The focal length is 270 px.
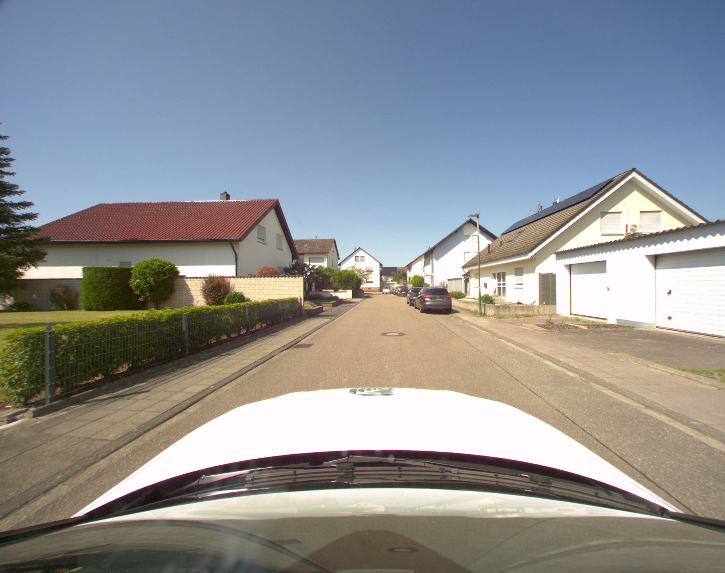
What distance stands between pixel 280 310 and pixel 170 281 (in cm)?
693

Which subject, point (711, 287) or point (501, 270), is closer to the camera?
point (711, 287)

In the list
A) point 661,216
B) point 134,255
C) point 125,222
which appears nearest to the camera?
point 661,216

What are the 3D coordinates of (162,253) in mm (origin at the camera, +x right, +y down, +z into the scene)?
(-12820, -1920, 16946)

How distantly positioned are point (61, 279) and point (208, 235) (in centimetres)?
713

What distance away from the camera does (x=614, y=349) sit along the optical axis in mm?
6129

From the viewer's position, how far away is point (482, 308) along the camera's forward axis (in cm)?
1381

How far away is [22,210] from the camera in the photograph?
13842mm

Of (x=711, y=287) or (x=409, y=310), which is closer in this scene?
(x=711, y=287)

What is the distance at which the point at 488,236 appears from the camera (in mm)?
41751

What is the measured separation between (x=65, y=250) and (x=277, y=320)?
17.0 meters

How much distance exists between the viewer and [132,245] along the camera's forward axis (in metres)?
17.0

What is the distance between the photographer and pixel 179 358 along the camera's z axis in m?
5.89

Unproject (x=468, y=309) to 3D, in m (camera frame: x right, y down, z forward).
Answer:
(6.16, 1.50, 16.59)

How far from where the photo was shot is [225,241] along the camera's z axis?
16.1 metres

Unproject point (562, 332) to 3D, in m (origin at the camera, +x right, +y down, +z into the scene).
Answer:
(5.98, 1.45, 8.34)

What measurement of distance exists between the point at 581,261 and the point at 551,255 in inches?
174

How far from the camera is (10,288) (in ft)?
42.8

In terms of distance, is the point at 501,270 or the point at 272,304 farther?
the point at 501,270

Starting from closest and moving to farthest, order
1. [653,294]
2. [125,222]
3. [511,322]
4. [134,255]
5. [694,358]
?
[694,358], [653,294], [511,322], [134,255], [125,222]

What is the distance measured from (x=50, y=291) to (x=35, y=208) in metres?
4.32

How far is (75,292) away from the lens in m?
14.0

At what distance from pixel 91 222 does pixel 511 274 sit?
29345 mm
